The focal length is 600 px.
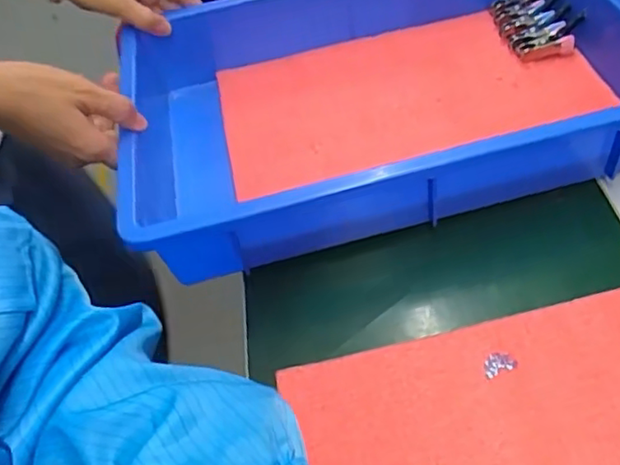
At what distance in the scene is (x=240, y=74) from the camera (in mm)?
623

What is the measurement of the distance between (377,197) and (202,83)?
29.8 cm

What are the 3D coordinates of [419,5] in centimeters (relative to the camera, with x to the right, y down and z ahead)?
(11.4, -23.3, 62.1)

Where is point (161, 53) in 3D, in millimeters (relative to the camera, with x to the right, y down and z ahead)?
(-144, -176, 624)

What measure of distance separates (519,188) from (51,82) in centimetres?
35.1

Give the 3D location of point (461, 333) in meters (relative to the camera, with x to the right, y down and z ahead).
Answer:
(0.104, 0.069, 0.403)

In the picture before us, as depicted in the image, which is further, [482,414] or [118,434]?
[482,414]

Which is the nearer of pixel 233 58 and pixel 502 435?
pixel 502 435

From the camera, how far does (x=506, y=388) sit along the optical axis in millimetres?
374

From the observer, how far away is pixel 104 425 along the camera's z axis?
0.276 metres

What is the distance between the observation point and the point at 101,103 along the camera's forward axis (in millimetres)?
467

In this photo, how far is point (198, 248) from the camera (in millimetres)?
459

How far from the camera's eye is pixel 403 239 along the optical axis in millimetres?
482

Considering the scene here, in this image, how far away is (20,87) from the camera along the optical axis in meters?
0.440

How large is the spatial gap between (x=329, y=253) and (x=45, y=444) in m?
0.252

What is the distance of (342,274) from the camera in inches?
19.32

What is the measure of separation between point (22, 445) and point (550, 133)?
14.50 inches

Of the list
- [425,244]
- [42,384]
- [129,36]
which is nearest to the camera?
[42,384]

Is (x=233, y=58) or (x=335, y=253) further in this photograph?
(x=233, y=58)

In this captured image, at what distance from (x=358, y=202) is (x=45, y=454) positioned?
243 millimetres

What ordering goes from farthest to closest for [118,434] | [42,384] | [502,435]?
[502,435]
[42,384]
[118,434]

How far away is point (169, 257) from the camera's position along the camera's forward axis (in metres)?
0.458

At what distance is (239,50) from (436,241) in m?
0.297
